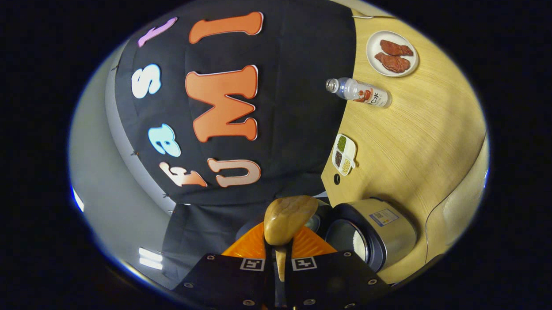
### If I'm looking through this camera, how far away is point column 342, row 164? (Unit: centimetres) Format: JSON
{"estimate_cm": 56.3}

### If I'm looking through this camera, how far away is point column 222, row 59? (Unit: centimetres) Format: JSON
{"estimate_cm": 40.4}

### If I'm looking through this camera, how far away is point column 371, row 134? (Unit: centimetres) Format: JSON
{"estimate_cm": 38.6}

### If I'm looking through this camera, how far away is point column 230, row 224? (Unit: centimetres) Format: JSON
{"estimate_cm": 100.4}

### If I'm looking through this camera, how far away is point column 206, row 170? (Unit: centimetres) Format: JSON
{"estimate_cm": 70.3}

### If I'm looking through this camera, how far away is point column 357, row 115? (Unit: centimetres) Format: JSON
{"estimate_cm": 45.8}

